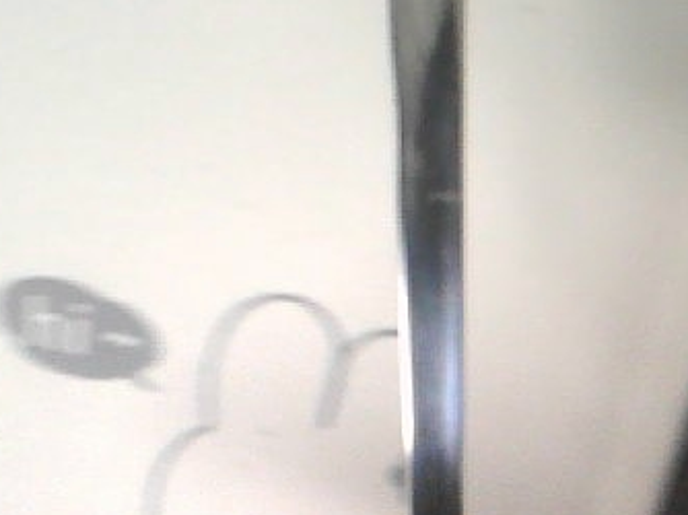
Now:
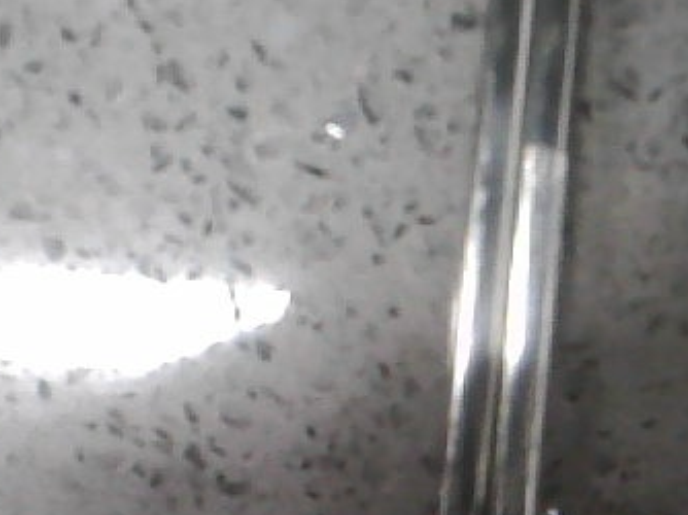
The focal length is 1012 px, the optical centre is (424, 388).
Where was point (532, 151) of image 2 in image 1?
out of view
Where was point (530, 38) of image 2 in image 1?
out of view
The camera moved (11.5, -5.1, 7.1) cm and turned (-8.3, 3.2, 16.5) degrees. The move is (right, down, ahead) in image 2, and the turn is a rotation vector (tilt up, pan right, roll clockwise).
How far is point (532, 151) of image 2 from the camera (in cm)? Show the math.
Same point in image 1: out of view, so can't triangulate
Depth by eye ≈ 11.4 cm
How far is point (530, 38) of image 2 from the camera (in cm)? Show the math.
Same point in image 1: out of view, so can't triangulate
Depth by eye ≈ 11.0 cm
